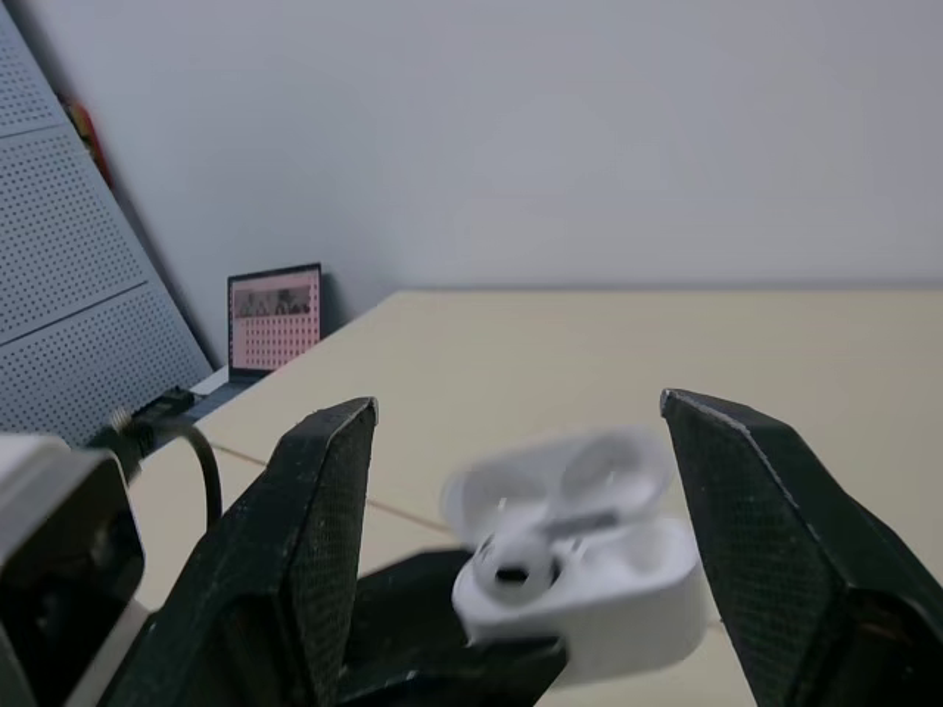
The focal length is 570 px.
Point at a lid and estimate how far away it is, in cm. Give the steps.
Position in the image: (575, 485)
Endpoints: (549, 441), (567, 533)
Span in the image = sqrt((567 - 549)^2 + (533 - 441)^2) = 94 px
Actual span: about 2.0 cm
Depth = focal length * actual span / span in the image = 570 * 2.0 / 94 = 12.1 cm
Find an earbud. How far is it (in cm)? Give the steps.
Position in the image: (516, 567)
Endpoints: (474, 573), (559, 565)
Span in the image = sqrt((559 - 474)^2 + (573 - 565)^2) = 85 px
Actual span: about 1.8 cm
Depth = focal length * actual span / span in the image = 570 * 1.8 / 85 = 12.1 cm
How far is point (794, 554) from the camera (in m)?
0.063
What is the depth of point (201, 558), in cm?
6.1
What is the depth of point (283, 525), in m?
0.063
